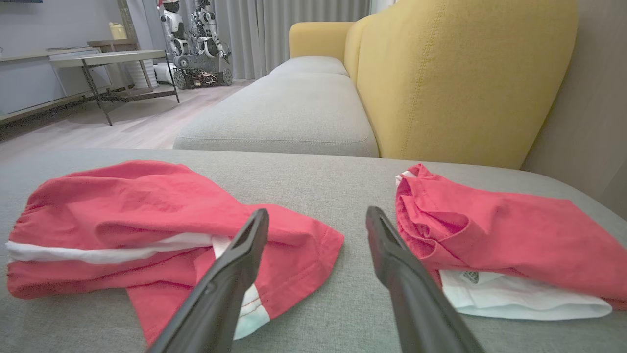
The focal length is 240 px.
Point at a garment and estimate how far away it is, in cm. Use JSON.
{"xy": [127, 224], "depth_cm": 17.4}
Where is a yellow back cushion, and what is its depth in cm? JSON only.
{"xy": [464, 59], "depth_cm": 43.1}
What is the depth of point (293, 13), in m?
3.027
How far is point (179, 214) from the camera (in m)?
0.187
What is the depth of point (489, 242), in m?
0.181
